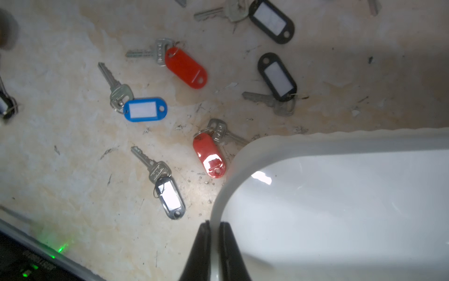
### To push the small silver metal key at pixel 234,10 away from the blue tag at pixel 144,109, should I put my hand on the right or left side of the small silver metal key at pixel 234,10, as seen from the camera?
left

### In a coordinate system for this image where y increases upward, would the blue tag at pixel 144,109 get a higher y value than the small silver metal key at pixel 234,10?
no

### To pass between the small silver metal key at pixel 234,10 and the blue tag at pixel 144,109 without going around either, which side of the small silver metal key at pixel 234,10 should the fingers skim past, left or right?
left

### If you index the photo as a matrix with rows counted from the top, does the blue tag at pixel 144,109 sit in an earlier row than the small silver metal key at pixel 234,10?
no

